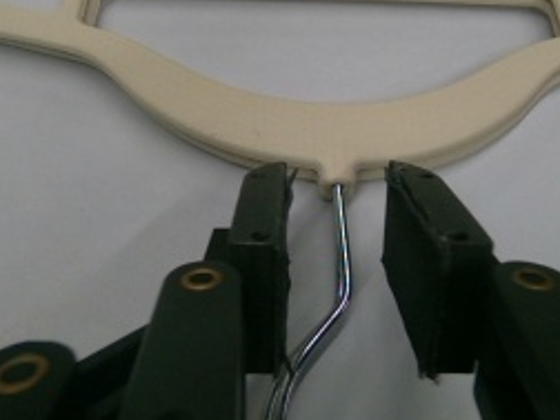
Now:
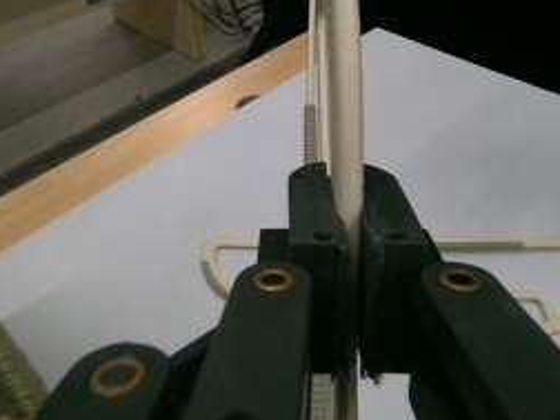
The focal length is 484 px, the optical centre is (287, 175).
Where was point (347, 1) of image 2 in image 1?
out of view
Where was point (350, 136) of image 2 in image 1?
moved
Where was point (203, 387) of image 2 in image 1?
on the gripper
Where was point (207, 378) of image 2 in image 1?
on the gripper
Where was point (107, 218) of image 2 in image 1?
out of view
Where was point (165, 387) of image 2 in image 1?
on the gripper
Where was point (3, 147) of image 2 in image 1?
out of view
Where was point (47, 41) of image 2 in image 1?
out of view
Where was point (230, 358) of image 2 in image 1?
on the gripper
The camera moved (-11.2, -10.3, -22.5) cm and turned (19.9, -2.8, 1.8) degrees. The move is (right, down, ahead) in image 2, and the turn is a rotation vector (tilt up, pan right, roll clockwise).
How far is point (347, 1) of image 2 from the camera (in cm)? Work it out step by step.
Same point in image 1: out of view, so can't triangulate
Depth ≈ 8.4 cm
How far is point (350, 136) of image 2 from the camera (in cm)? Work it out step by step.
Same point in image 1: it moved, so can't triangulate
Depth ≈ 8.4 cm
